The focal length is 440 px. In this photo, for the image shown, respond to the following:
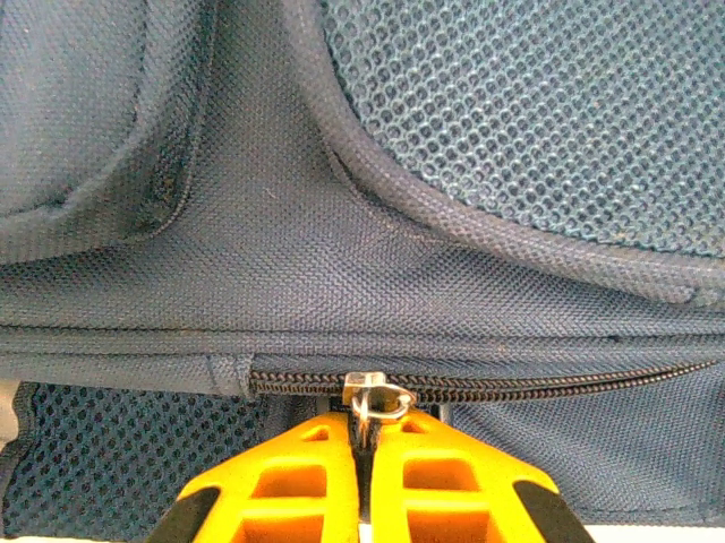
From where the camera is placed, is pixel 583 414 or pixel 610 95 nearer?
pixel 610 95

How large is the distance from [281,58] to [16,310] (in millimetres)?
67

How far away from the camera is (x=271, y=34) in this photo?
2.89 inches

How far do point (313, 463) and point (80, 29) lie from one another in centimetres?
7.5

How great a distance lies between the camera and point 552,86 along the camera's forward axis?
0.076 metres

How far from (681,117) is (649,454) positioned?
0.082 metres

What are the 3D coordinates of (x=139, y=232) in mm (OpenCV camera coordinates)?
(-39, -7, 79)

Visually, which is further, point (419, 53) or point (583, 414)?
point (583, 414)

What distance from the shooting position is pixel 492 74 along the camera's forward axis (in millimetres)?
74

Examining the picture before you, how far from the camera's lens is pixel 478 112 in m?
0.073

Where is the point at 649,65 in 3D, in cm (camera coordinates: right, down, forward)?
(5.4, -3.8, 8.1)

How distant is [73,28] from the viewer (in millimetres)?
64

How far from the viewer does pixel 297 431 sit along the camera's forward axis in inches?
3.14

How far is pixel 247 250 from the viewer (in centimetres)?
8.0

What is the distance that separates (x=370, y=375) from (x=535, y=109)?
56mm

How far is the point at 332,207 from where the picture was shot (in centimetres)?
8.0

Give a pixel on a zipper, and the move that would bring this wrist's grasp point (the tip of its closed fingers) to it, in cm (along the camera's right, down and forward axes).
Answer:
(510, 385), offset (3.0, -1.1, -0.4)
